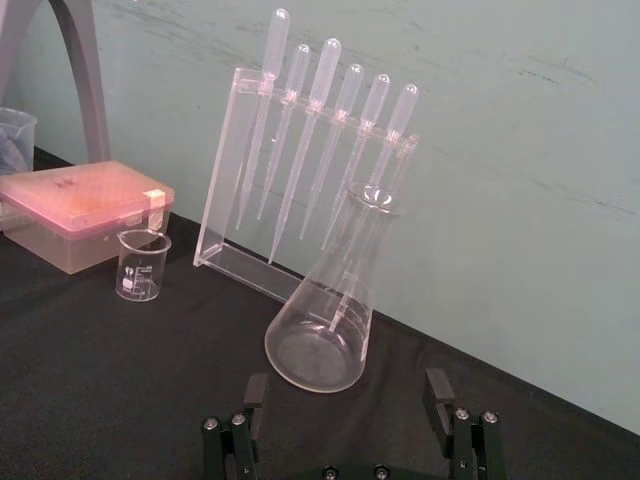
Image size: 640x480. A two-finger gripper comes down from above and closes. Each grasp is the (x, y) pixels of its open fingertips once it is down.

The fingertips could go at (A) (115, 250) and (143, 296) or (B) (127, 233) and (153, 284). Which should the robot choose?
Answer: A

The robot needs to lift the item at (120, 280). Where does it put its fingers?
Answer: [[100, 266], [179, 273]]

